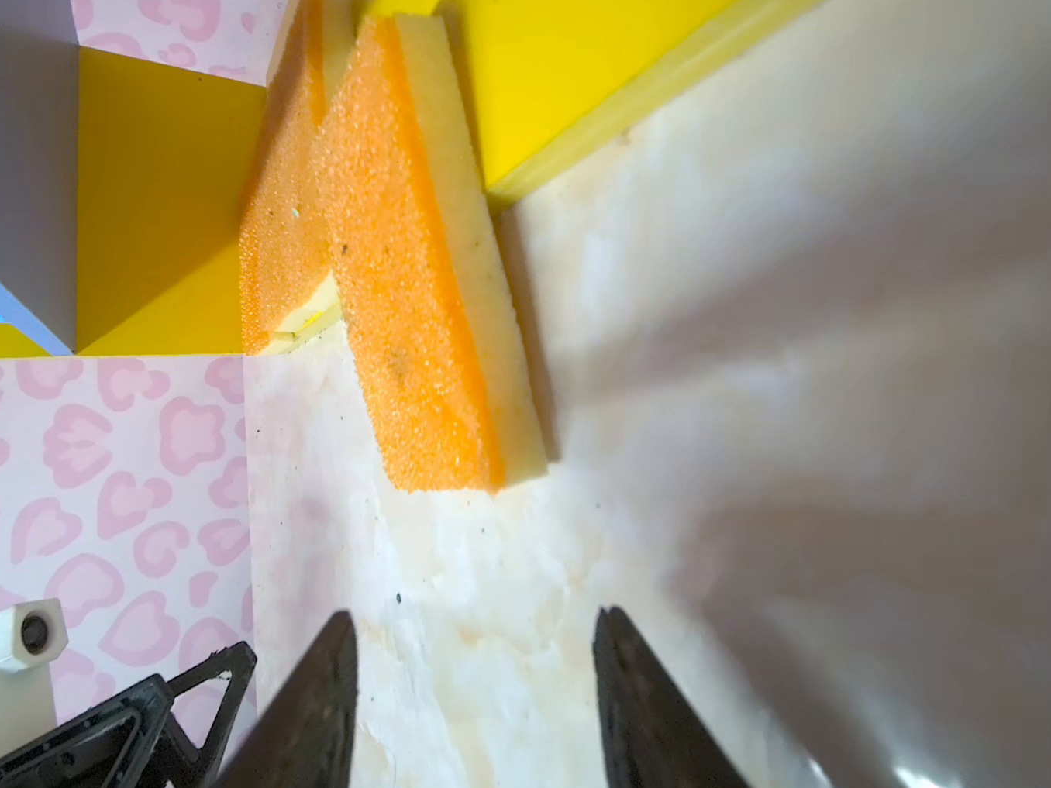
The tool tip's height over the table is 1.5 in.
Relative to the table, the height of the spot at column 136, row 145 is 3.9 in.
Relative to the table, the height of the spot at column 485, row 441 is 0.8 in.
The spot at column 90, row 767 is 4.5 in above the table.
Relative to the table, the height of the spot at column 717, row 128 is 0.0 in.
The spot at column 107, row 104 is 4.5 in above the table.
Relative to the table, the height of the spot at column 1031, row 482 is 0.0 in.
